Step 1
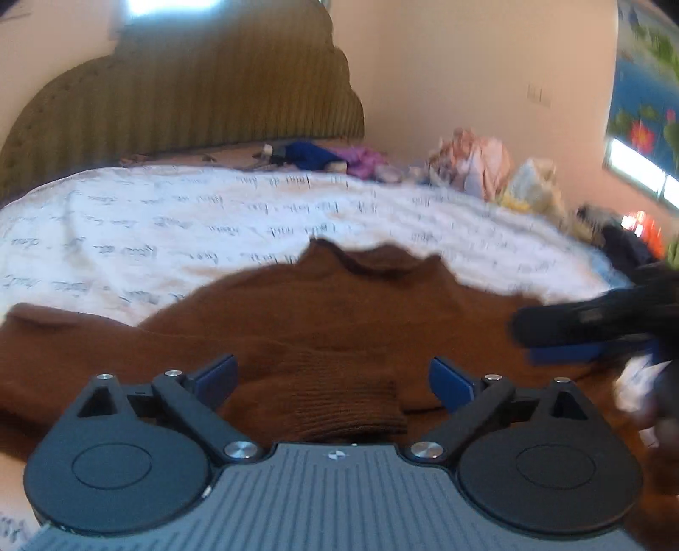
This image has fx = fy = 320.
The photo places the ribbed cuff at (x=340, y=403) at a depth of 17.1 cm.
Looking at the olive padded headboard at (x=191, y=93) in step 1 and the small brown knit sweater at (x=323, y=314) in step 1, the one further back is the olive padded headboard.
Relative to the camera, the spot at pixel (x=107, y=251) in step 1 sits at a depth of 25.1 cm.
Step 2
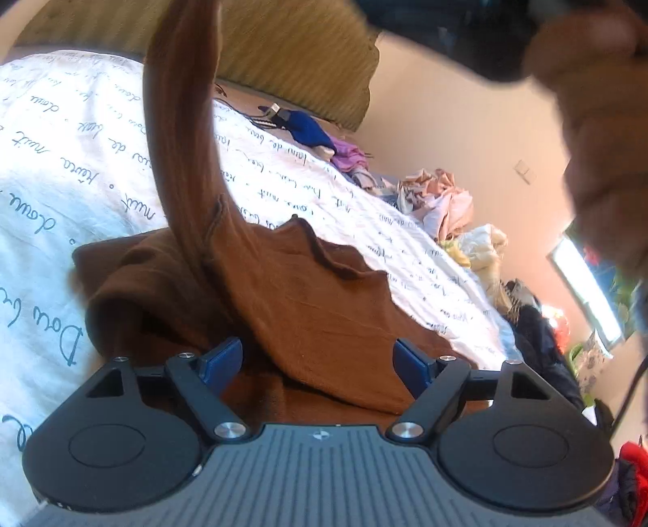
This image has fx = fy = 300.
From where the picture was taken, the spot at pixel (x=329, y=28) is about 101.7 cm away.
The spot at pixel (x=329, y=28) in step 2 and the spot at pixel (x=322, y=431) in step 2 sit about 147.1 cm from each other.
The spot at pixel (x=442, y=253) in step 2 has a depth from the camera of 67.1 cm.
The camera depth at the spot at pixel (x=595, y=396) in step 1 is 20.7 cm.
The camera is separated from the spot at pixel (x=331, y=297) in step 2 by 31.8 cm.
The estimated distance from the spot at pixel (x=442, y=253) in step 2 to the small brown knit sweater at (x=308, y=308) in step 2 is 50.4 cm.
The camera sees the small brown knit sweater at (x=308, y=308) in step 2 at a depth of 27.3 cm.
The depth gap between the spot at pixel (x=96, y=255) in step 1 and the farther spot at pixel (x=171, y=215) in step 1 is 10.1 cm.
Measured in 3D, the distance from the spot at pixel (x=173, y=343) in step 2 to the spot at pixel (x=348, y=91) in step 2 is 185.8 cm.
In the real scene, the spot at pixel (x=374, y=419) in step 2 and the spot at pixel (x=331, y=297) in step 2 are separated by 13.4 cm, point to point.
